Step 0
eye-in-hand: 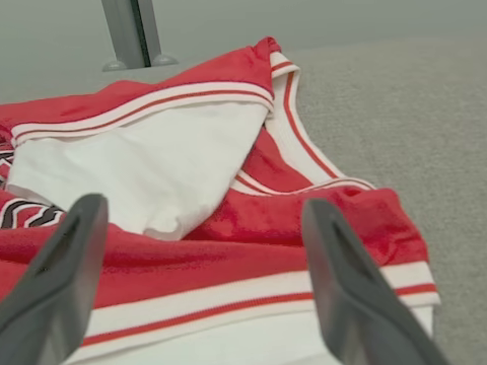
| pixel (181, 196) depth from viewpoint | 223 mm. |
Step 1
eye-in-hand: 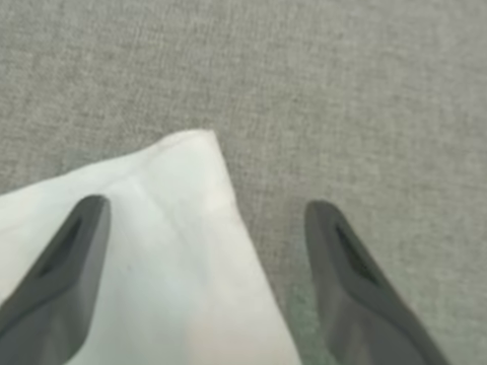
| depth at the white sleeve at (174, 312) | 102 mm. |
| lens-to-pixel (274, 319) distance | 106 mm. |
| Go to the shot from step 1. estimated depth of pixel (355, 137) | 125 mm. |
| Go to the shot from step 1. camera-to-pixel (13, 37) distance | 122 mm. |
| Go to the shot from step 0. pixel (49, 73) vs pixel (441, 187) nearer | Pixel (441, 187). |
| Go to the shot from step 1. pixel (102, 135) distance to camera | 116 mm. |
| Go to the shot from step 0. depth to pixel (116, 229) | 192 mm. |
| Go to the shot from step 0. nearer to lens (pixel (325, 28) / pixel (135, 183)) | Pixel (135, 183). |
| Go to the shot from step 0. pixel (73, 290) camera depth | 82 mm. |
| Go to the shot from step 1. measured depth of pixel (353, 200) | 118 mm. |
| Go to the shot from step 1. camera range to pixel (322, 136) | 124 mm. |
